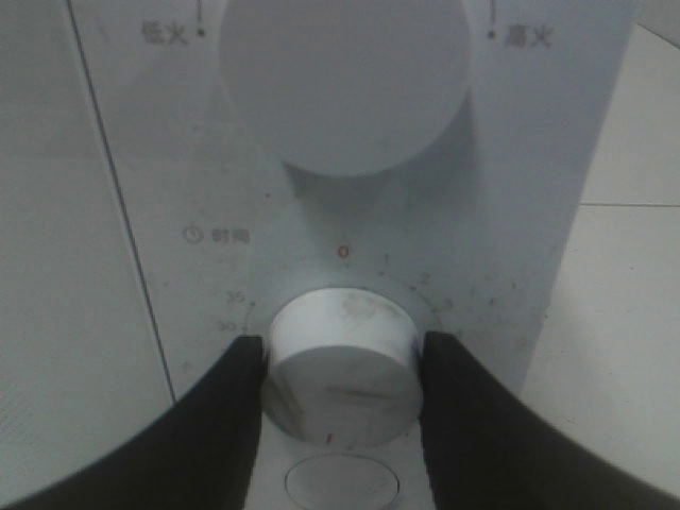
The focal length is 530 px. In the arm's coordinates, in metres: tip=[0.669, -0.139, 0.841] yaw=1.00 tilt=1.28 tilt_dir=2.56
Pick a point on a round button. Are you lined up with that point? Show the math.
Round button: pixel (342, 488)
Where the gripper would land if lowered straight down: (340, 371)
Error right in the picture: about 0.003 m
Error up in the picture: about 0.007 m (measured parallel to the ground, though from here the point appears below the landing spot)
Picture right, in the arm's axes = (cos(yaw), sin(yaw)) = (cos(1.00), sin(1.00)) = (0.540, 0.841)
Picture up, in the arm's axes = (-sin(yaw), cos(yaw)) = (-0.841, 0.540)
Move = error right * picture right + error up * picture up = 0.003 * (0.540, 0.841) + 0.007 * (-0.841, 0.540) = (-0.004, 0.006) m
New position = tip + move = (0.669, -0.139) + (-0.004, 0.006) = (0.665, -0.133) m
Length of the move = sqrt((-0.004)^2 + 0.006^2) = 0.007 m
Lined up (within 0.02 m)? 0.007 < 0.02, so yes
